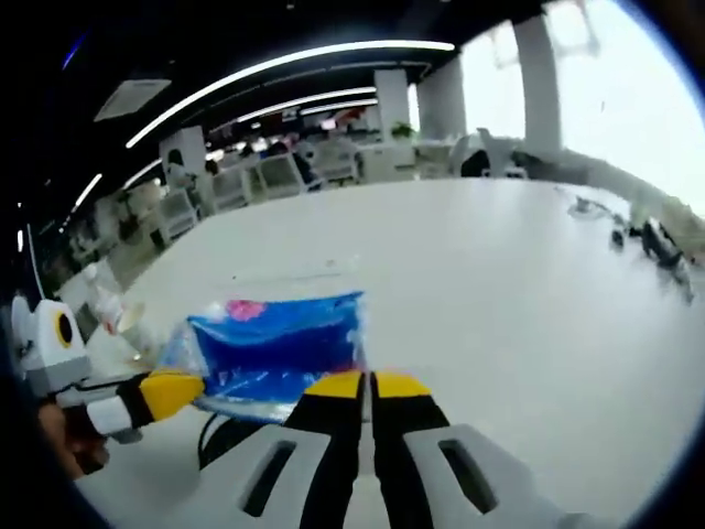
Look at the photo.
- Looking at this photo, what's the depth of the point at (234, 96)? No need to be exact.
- Approximately 345 cm.
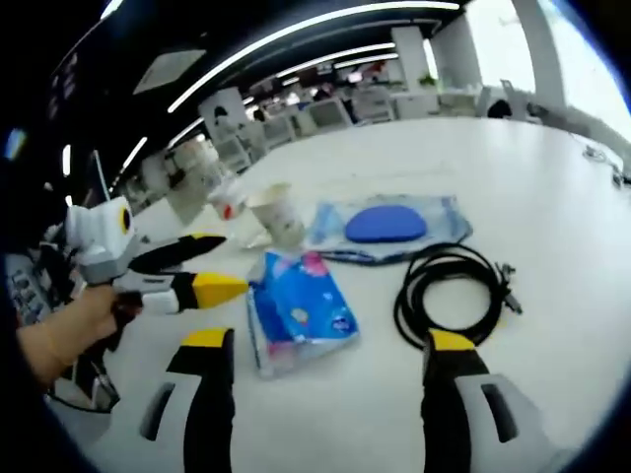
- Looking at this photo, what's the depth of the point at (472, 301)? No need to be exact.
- Approximately 16 cm.
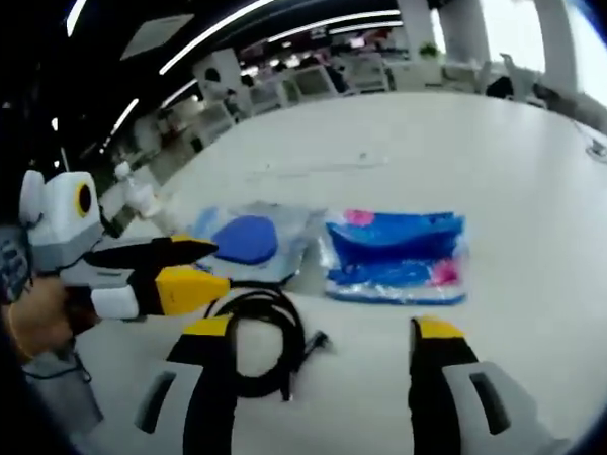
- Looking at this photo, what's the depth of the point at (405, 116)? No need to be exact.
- Approximately 45 cm.
